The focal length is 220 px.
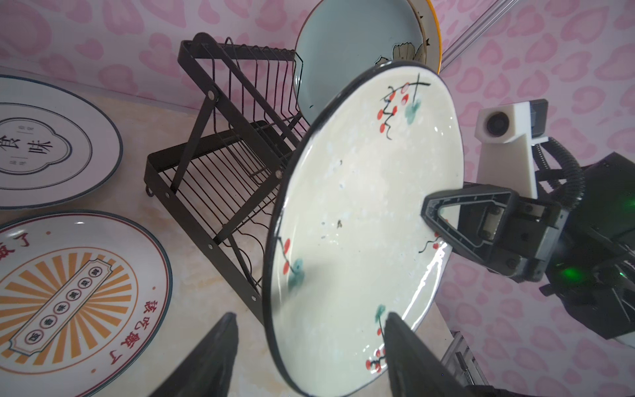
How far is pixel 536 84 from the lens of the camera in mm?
587

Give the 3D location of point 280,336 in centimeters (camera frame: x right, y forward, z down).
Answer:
(-1.2, 9.3, 5.4)

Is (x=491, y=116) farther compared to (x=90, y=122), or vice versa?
(x=90, y=122)

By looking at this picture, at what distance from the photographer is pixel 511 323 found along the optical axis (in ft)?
2.100

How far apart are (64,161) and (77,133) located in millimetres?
51

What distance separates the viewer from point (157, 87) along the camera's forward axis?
46.1 centimetres

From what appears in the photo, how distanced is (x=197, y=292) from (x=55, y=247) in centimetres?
17.3

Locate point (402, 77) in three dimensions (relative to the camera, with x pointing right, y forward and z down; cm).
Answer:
(4.4, 10.5, -5.4)

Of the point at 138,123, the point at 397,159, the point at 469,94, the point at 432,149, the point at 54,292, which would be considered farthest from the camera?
the point at 469,94

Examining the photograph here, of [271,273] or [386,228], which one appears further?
[386,228]

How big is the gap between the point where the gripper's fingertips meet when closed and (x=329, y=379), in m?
0.049

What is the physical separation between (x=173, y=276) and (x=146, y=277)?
0.115 ft

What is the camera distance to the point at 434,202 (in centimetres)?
17.9

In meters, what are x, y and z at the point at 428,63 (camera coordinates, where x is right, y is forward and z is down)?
(0.169, 0.313, -0.179)

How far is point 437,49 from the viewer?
0.995 feet

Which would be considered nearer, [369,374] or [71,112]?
[369,374]

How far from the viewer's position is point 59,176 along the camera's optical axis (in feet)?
0.994

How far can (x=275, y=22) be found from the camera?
450 millimetres

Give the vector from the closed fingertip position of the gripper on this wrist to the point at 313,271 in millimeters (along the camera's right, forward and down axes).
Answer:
(3, 14, -18)

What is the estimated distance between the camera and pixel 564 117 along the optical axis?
21.90 inches

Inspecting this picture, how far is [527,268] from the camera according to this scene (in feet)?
0.593

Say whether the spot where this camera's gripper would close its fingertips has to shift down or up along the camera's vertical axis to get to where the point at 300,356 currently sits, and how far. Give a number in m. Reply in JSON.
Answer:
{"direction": "down", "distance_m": 0.018}

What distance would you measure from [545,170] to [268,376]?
1.384 feet

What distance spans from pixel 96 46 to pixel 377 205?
0.520m

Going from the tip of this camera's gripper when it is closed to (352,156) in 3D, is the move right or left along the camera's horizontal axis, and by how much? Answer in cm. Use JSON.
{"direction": "right", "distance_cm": 2.2}

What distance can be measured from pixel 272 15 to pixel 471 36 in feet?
2.000

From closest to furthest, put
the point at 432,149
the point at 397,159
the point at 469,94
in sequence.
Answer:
the point at 397,159
the point at 432,149
the point at 469,94
